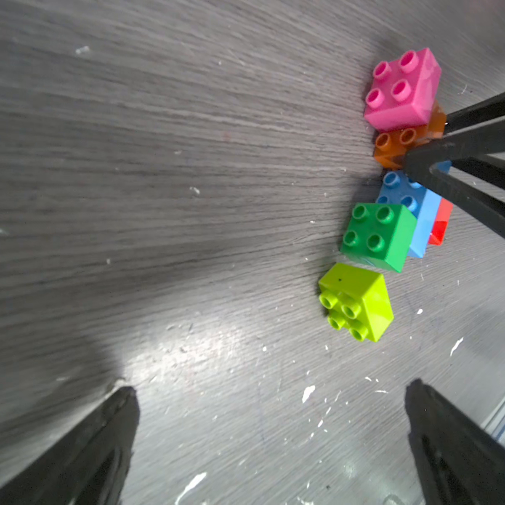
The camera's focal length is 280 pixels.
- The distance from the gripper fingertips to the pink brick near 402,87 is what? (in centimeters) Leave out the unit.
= 15.7
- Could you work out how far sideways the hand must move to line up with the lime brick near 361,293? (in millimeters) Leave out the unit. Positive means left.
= -47
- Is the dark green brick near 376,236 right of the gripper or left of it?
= right
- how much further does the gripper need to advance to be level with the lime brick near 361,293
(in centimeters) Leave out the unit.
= 5.5
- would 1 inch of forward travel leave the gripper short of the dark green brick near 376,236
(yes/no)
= Yes.
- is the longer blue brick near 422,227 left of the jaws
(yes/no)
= No.
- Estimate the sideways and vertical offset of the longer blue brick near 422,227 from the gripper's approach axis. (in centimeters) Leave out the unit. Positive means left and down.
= (-9.0, -2.1)
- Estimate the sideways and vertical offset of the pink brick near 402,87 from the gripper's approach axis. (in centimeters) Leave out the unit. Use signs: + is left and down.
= (-7.1, -8.9)
